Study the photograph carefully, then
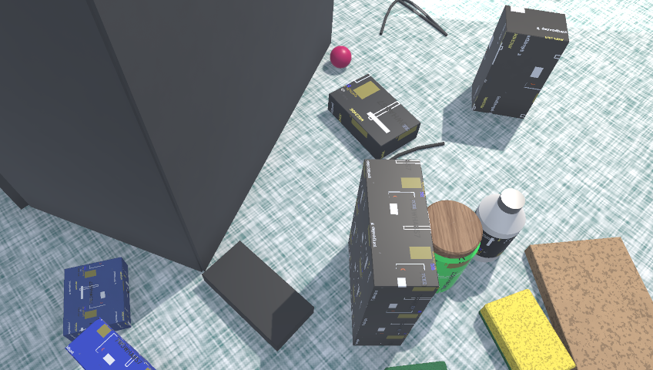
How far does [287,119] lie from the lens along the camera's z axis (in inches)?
31.72

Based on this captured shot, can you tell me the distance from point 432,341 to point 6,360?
0.53 m

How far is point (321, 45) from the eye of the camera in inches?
33.85

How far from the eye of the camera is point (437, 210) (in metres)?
0.58

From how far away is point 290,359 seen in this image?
598 mm

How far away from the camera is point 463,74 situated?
0.89 meters

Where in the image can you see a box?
[373, 116]

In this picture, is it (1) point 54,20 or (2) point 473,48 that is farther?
(2) point 473,48

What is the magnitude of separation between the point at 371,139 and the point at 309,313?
288 millimetres

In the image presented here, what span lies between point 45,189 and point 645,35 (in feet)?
3.67

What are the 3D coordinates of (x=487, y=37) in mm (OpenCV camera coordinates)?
(319, -293, 953)

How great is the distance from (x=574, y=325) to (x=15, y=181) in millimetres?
751

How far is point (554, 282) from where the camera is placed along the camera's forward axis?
649 mm

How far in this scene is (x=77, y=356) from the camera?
1.421ft

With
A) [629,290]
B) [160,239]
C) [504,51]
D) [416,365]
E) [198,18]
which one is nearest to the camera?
[198,18]

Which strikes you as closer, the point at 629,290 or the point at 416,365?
the point at 416,365

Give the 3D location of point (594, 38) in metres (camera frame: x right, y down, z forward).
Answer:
(0.539, -0.294, 0.967)

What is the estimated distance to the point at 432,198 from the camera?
0.74 m
